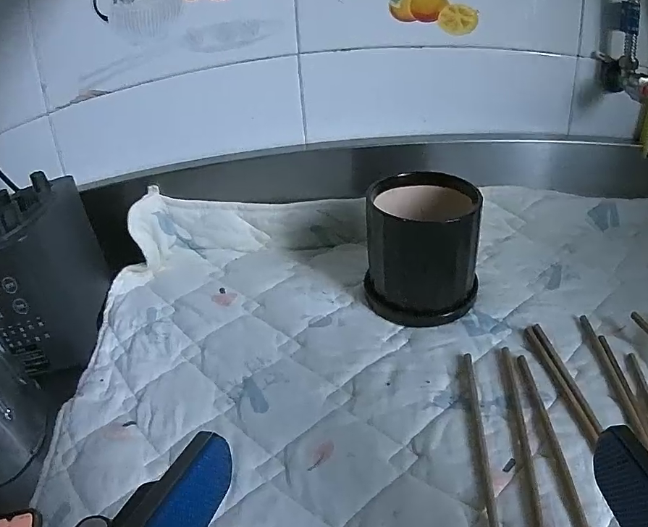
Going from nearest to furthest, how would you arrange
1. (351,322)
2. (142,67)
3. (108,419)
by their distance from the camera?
(108,419)
(351,322)
(142,67)

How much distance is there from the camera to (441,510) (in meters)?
0.253

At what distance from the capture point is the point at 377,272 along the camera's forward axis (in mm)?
405

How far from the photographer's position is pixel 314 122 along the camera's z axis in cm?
50.1

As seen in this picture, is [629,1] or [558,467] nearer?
[558,467]

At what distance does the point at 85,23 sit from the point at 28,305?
0.316 metres

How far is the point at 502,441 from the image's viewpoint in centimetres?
28.9

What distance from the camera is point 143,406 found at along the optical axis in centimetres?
35.8

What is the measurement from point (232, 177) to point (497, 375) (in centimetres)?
35.7

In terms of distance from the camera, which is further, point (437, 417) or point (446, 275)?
point (446, 275)

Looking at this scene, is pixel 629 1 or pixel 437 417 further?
pixel 629 1

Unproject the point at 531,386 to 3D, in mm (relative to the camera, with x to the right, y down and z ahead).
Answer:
(166, 99, 322)

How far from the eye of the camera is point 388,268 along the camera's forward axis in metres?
0.390

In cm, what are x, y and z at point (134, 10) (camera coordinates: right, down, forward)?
(-22.7, -28.3, 41.3)

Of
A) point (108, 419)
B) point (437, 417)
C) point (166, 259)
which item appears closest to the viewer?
point (437, 417)

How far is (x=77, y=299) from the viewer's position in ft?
1.364

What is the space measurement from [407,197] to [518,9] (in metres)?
0.261

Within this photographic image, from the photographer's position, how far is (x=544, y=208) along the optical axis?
49.8 centimetres

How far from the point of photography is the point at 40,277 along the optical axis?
1.192 feet

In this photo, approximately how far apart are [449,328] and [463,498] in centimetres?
17.1

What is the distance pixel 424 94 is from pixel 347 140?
4.11 inches

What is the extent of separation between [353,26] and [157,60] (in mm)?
222

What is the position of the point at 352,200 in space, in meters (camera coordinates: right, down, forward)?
(0.033, -0.074, 0.520)
